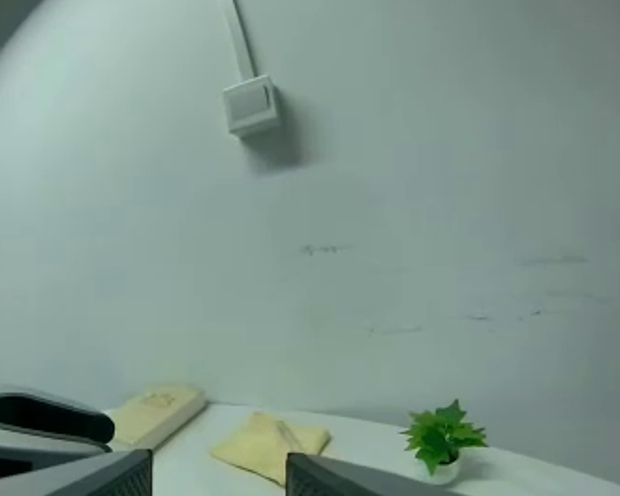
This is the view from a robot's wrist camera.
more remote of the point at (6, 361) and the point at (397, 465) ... the point at (6, 361)
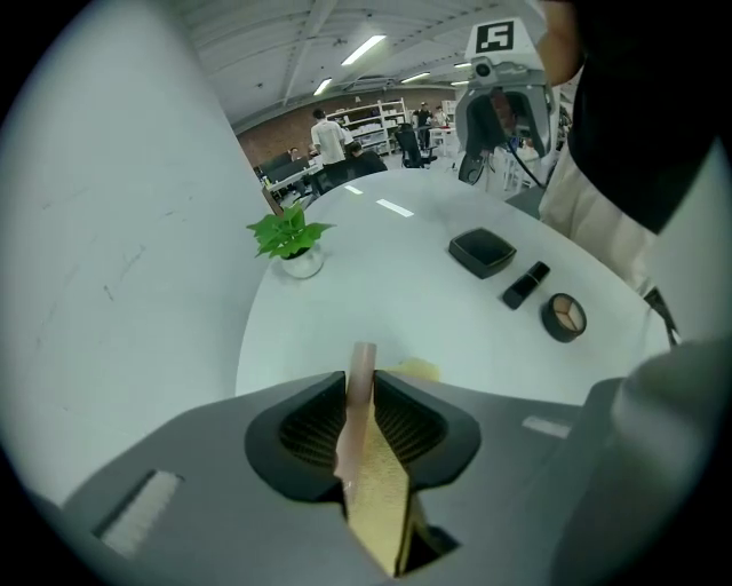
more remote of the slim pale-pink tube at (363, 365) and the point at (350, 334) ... the point at (350, 334)
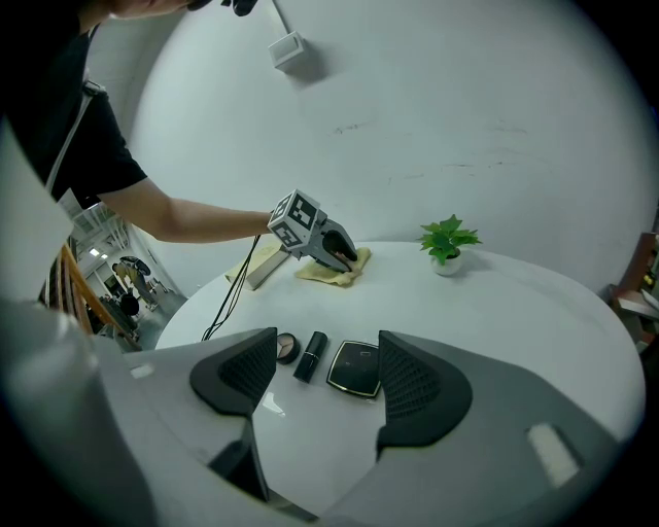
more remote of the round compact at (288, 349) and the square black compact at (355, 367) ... the round compact
